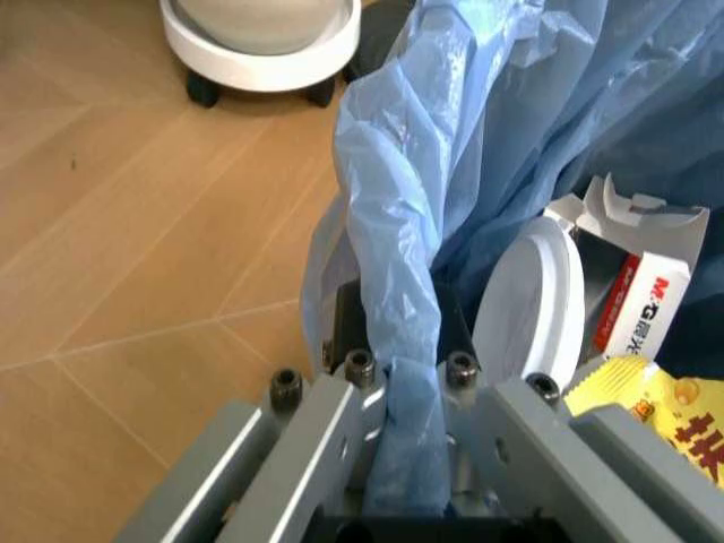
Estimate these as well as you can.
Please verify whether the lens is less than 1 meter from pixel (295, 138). Yes
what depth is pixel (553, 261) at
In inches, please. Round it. 6 inches
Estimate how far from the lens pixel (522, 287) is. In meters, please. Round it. 0.16 meters
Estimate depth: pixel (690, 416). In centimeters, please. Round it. 13 centimeters
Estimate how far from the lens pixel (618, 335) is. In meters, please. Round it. 0.16 meters
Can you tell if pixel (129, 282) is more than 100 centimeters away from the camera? No
